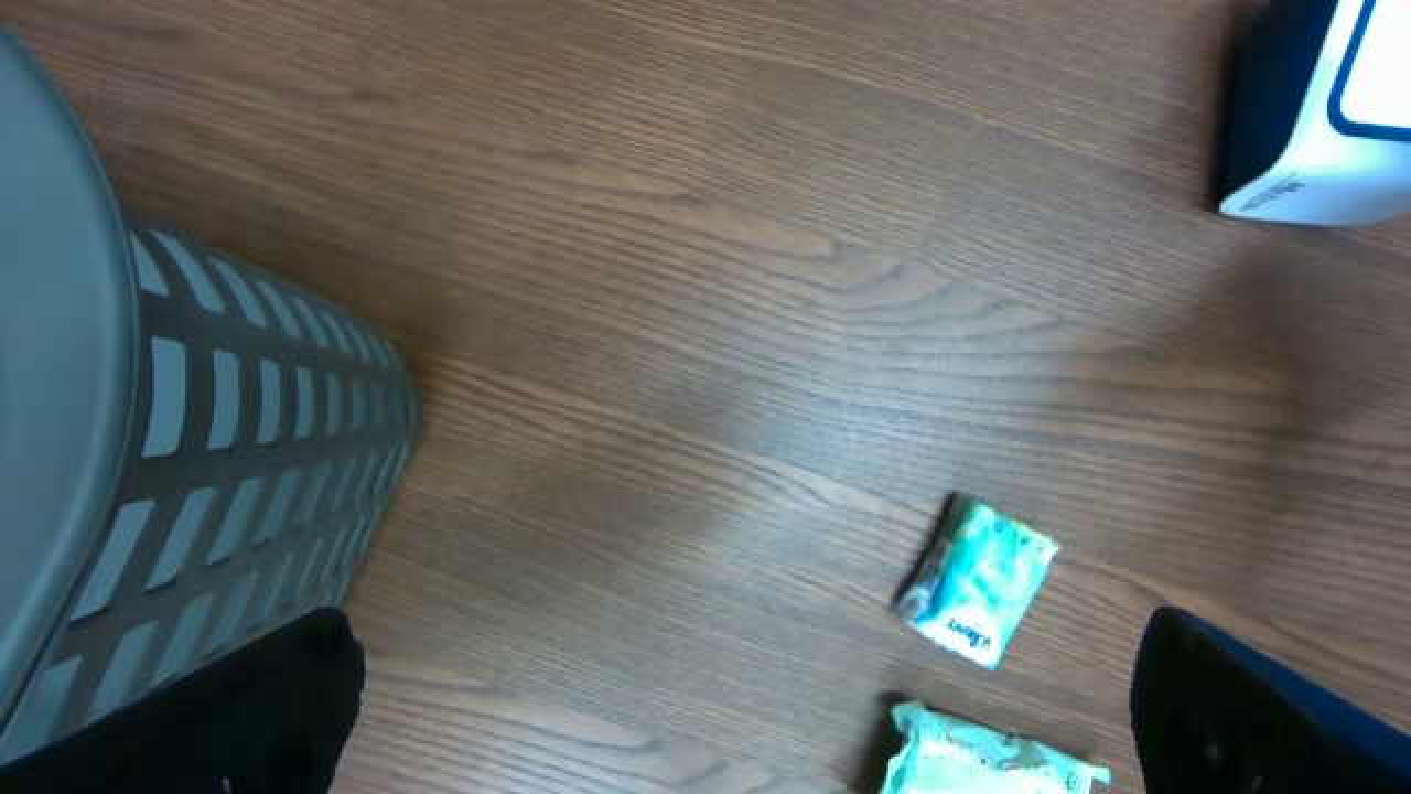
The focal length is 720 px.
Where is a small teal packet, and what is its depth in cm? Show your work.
Location: (966, 598)
Opposite edges: (941, 645), (1009, 519)
Size in the image = sqrt((1009 - 941)^2 + (645 - 519)^2) = 143 px
Real size: about 7.1 cm
Depth = focal length * real size / size in the image = 720 * 7.1 / 143 = 35.7 cm
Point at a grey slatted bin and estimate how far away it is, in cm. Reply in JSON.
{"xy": [212, 400], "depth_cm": 17.4}
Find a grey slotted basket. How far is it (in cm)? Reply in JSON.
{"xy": [272, 433], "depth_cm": 20.8}
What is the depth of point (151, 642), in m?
0.183
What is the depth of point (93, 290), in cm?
12.8
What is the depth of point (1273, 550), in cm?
39.0
